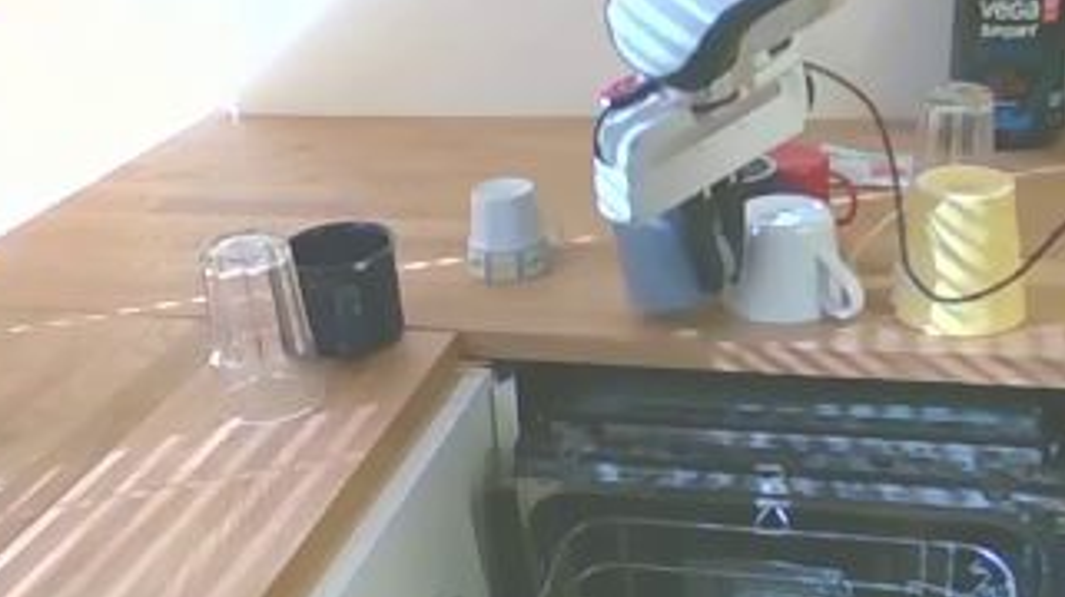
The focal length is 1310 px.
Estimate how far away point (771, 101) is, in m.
1.012
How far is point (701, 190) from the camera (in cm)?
100.4
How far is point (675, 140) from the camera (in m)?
0.965
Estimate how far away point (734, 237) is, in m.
1.043
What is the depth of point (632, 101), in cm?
94.2
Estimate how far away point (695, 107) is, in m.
0.960
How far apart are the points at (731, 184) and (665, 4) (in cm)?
26.7
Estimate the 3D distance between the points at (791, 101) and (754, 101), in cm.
3.9
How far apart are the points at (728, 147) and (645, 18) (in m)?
0.226
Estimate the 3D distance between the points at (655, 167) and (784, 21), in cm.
16.8
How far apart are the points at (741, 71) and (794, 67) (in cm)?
8.3
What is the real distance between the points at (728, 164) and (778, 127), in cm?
5.7
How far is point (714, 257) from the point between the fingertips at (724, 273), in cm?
2.7
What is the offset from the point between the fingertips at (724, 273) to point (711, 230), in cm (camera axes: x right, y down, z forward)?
-1.6, -3.3, -4.3
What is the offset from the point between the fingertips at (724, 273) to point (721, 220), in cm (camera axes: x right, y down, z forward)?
-0.8, -4.1, -3.9
